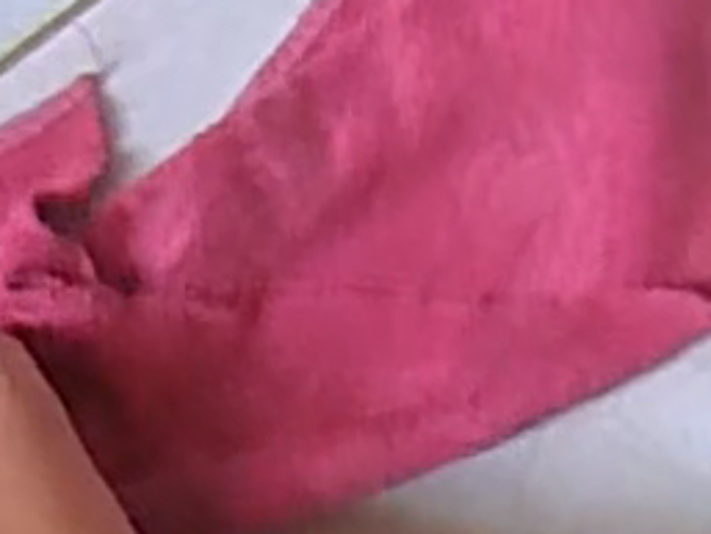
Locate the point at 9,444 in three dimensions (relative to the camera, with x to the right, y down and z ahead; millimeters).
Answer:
(-58, 30, 302)

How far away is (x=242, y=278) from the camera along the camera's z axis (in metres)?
0.360

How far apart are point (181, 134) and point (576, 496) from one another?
0.108m

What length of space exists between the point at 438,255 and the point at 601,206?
0.033m

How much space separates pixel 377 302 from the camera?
36.5cm

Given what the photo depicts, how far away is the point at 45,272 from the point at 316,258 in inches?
2.14

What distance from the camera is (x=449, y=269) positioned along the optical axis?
367mm

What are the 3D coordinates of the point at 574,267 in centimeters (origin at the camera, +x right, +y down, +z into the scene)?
(4.3, 0.0, 36.7)

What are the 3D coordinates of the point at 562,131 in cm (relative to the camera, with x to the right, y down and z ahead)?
(4.1, -2.7, 36.6)

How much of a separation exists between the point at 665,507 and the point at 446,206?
0.073 meters

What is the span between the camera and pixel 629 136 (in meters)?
0.362

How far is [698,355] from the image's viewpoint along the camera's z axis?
1.219 feet

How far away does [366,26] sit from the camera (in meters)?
0.369

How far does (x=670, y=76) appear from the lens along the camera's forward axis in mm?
360

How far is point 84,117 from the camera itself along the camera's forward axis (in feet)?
1.222

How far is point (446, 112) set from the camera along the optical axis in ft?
1.201
